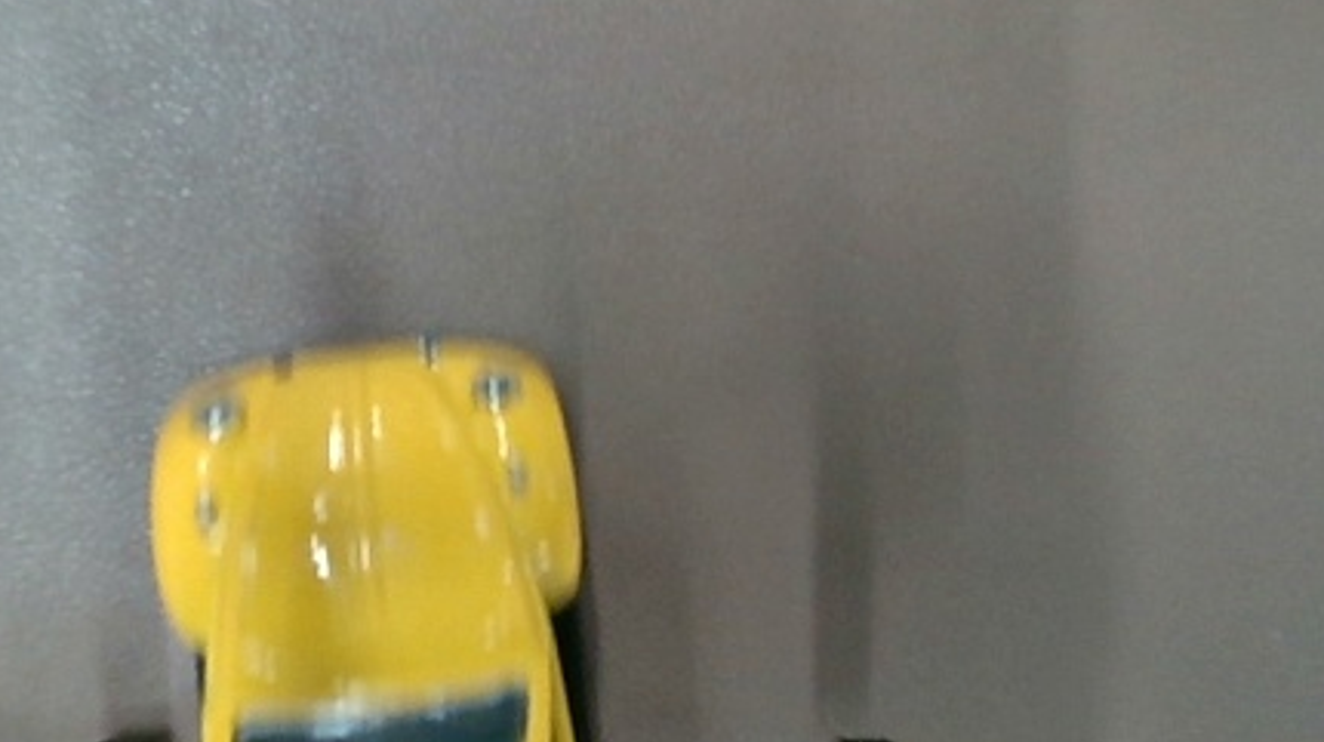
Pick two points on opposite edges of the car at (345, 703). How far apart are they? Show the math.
True size ~ 3.9 cm
Edges: (200, 716), (566, 685)
Size in the image = sqrt((566 - 200)**2 + (716 - 685)**2) = 367 px
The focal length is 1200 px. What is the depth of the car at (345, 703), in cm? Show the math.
Depth = focal length * true size / size in the image = 1200 * 3.9 / 367 = 12.8 cm
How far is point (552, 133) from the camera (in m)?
0.154
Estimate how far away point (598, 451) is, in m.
0.156
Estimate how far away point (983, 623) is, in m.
0.164
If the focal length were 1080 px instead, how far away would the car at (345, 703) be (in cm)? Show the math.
Depth = focal length * true size / size in the image = 1080 * 3.9 / 367 = 11.5 cm
